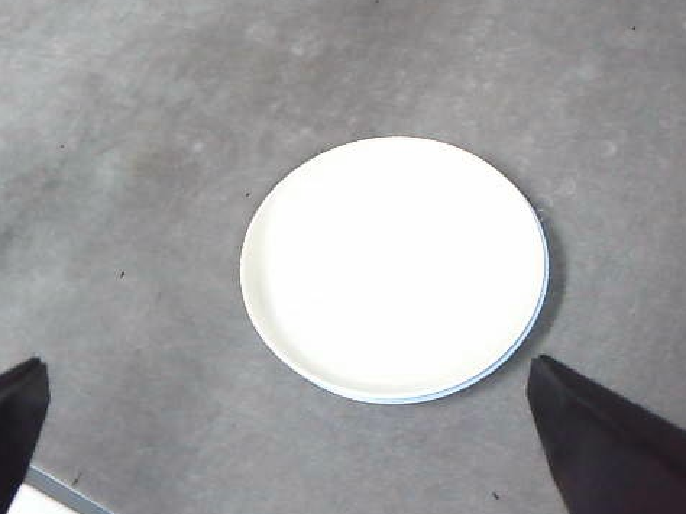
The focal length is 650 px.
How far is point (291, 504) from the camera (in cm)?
40.0
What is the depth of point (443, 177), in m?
0.48
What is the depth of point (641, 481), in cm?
8.9
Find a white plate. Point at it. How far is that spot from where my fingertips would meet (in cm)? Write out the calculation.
Where the fingertips would meet: pixel (293, 377), depth ≈ 12.3 cm
White plate: pixel (394, 258), depth ≈ 46.4 cm
Ahead = object depth - fingertip depth = 46.4 - 12.3 = 34.1 cm
Right of the fingertips ≈ 7.5 cm
Down from the fingertips ≈ -0.3 cm
Distance = sqrt(ahead^2 + right^2 + down^2) = sqrt(34.1^2 + 7.5^2 + (-0.3)^2) = 34.9 cm
